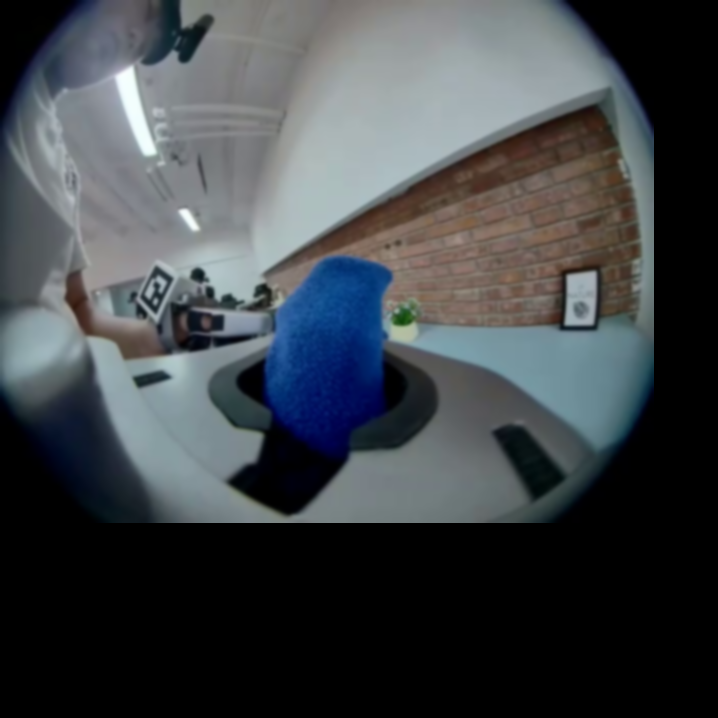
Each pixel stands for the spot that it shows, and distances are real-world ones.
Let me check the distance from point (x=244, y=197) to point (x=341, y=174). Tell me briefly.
Best guess: 10.1 feet.

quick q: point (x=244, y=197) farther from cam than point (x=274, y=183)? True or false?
true

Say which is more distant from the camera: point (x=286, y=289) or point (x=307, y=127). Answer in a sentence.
It's point (x=286, y=289).

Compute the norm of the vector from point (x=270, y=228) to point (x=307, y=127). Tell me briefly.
Close to 5.2 feet.

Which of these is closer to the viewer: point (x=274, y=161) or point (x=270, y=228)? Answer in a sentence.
Point (x=274, y=161) is the nearer one.

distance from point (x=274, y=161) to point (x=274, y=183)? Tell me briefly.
approx 0.9 feet

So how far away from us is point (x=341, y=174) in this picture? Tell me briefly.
Estimated at 2.6 feet.

